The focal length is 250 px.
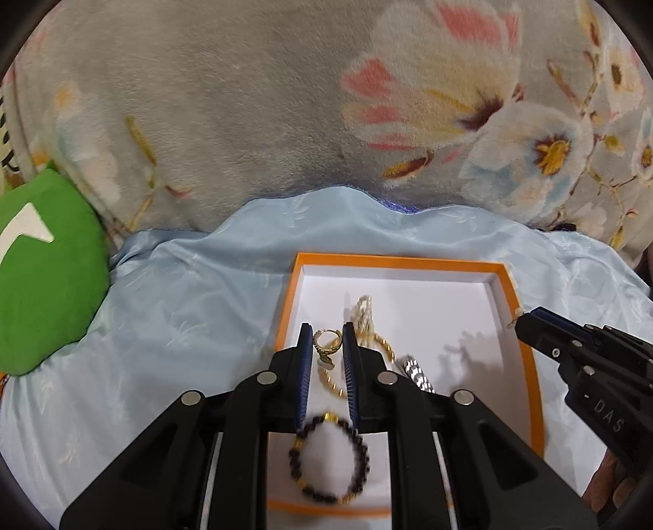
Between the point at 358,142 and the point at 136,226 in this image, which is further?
the point at 136,226

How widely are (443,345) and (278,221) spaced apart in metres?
0.189

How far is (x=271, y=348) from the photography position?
0.198m

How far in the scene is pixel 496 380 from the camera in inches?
6.31

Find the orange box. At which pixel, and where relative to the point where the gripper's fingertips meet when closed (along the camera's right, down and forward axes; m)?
(526,354), offset (0.168, 0.041, 0.020)

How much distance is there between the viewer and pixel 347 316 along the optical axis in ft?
0.697

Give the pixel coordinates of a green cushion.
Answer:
[49, 285]

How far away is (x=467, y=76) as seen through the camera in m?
0.150

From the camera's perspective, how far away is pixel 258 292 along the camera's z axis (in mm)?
234

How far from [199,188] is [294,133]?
123 mm

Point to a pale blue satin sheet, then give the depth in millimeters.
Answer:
[196,309], 216 millimeters

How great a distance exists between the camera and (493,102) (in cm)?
16.6

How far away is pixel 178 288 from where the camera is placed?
9.08 inches

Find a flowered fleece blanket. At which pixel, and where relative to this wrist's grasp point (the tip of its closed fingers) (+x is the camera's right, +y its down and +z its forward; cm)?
(253,114), offset (-6.7, -17.3, 6.4)

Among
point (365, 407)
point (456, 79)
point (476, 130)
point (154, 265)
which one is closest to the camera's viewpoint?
point (365, 407)

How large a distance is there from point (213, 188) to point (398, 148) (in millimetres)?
202

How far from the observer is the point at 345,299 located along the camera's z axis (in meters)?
0.224

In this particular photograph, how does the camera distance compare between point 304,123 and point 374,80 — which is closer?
point 374,80

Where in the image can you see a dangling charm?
(326, 341)

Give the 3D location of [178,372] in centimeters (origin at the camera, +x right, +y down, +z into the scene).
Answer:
(-12.8, 9.4, 17.5)

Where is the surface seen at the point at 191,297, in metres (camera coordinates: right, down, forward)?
(-0.135, 0.033, 0.224)

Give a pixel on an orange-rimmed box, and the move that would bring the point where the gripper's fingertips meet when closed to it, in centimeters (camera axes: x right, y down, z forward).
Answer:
(408, 261), offset (7.4, -3.8, 8.7)

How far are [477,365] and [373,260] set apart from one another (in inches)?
5.29
